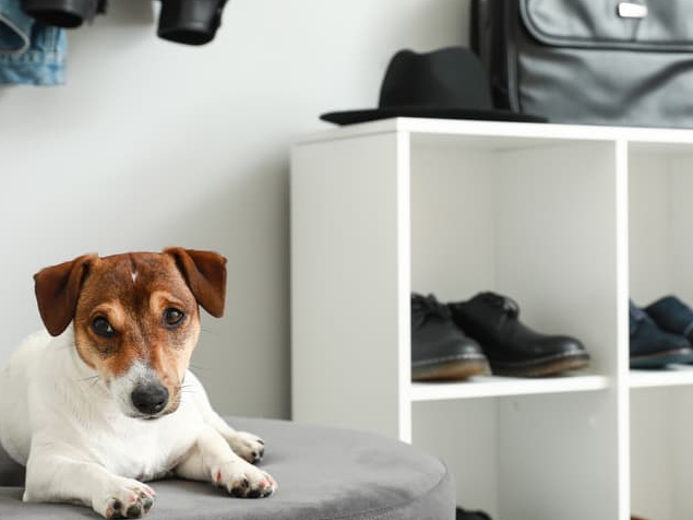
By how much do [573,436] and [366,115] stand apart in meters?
0.65

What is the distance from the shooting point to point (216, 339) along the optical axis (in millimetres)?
1973

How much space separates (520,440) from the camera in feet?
6.75

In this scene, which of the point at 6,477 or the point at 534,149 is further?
the point at 534,149

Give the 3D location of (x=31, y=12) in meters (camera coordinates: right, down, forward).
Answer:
(-0.45, -0.35, 1.63)

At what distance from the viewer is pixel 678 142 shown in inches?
74.4

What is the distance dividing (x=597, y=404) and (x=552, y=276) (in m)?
0.25

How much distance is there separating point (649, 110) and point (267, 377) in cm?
84

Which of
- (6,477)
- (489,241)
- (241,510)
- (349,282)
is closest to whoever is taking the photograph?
(241,510)

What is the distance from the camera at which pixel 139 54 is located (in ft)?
6.30

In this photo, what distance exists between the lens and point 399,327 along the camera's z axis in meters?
1.62

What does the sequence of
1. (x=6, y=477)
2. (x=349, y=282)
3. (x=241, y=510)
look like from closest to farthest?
(x=241, y=510) < (x=6, y=477) < (x=349, y=282)

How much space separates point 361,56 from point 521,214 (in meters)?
0.41

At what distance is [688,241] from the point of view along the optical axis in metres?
2.22

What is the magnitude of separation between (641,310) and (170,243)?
83 centimetres

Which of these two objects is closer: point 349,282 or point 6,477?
point 6,477

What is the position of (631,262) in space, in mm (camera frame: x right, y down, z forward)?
(575, 5, 2247)

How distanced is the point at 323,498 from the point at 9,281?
0.96 m

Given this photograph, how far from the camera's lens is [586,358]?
1.79 metres

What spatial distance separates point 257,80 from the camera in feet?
6.56

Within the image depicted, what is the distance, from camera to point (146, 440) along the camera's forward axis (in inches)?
45.1

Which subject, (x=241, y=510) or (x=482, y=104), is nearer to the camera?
(x=241, y=510)

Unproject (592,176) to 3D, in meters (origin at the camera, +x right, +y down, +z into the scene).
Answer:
(0.40, -0.14, 1.84)
